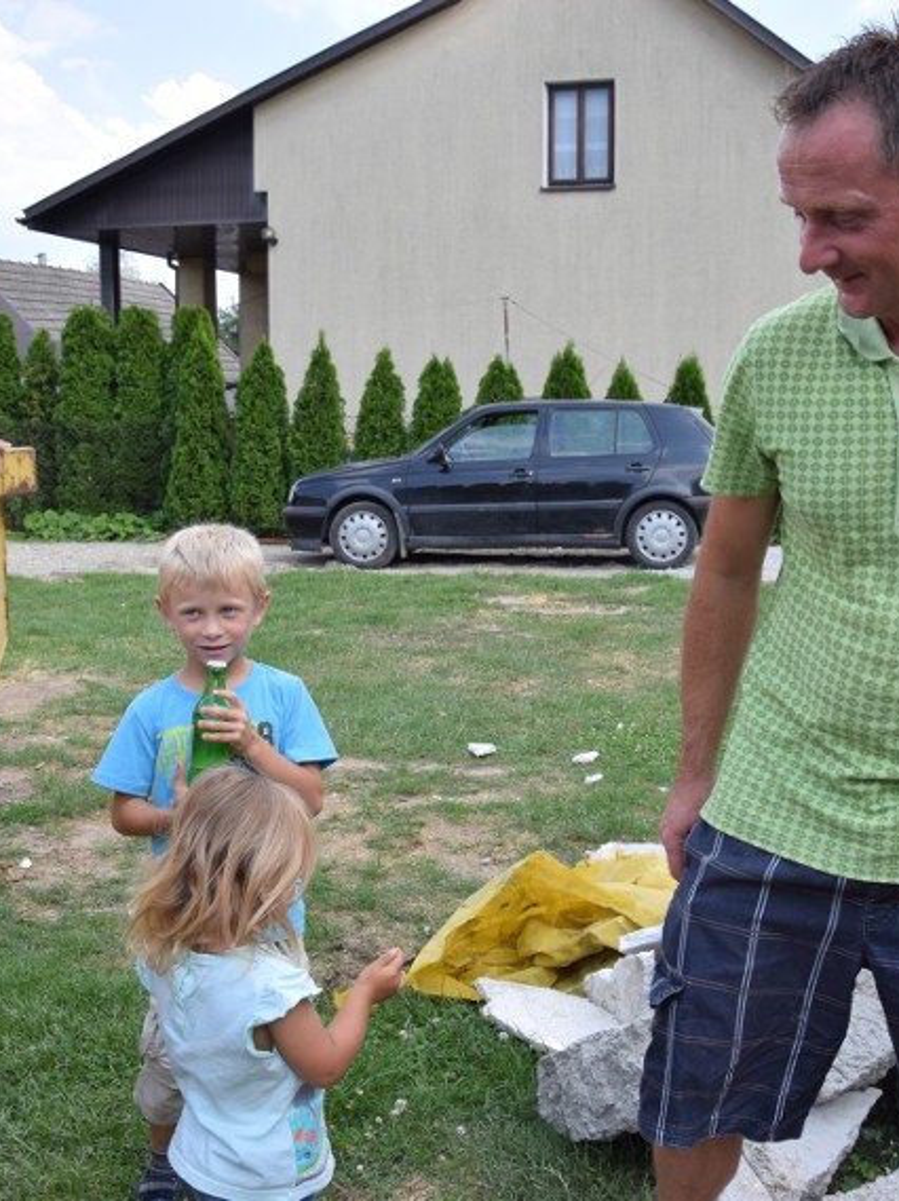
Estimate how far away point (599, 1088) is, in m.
3.042
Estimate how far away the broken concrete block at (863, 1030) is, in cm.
308.6
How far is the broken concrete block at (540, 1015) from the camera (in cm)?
353.9
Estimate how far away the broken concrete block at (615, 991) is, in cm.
337.5
